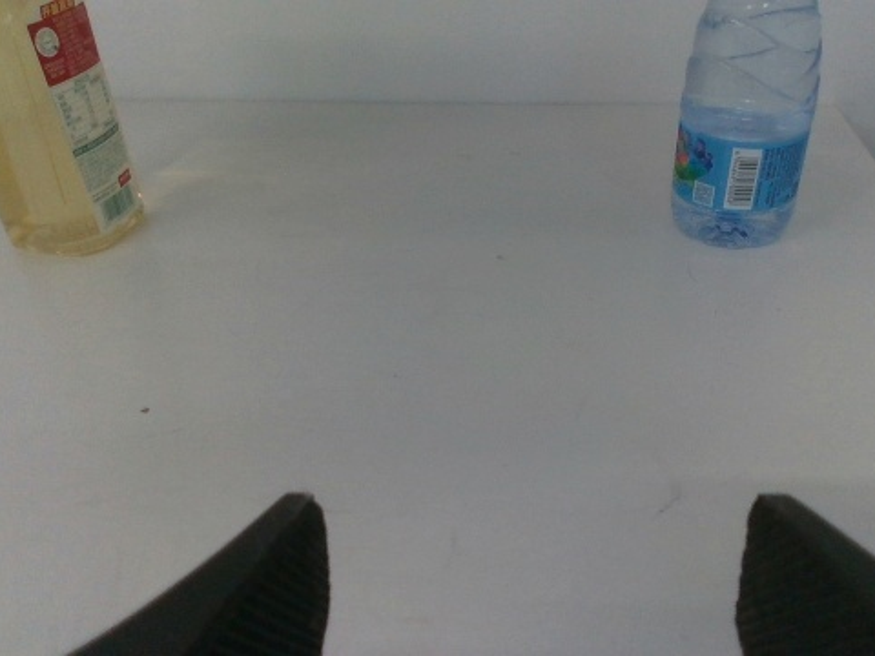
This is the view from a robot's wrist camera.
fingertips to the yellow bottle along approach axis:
31cm.
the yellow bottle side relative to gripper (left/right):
Left.
